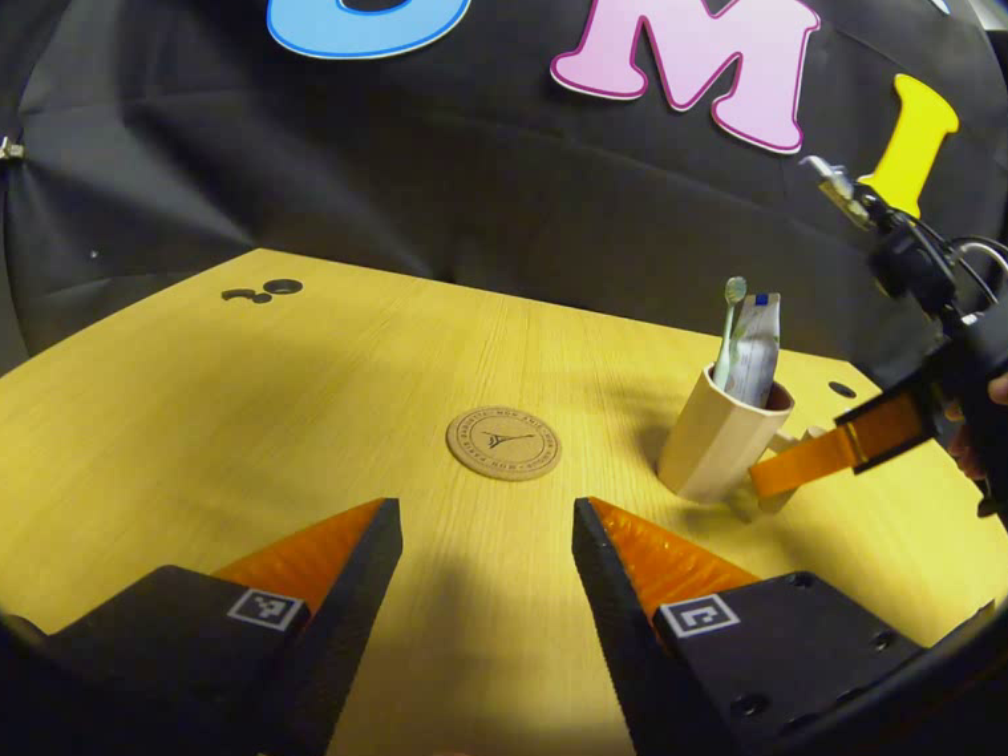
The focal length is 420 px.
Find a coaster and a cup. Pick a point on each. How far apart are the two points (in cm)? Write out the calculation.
Coaster: pixel (505, 443), depth ≈ 31.4 cm
Cup: pixel (724, 429), depth ≈ 24.2 cm
Gap in the image plane ≈ 14.5 cm
Depth gap = 31.4 − 24.2 = 7.2 cm
Total distance = √(gap in the image plane² + depth gap²) = √(14.5² + 7.2²) = 16.2 cm
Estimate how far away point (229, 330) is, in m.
0.393
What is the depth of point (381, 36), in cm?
40.5
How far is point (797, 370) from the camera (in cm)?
52.6
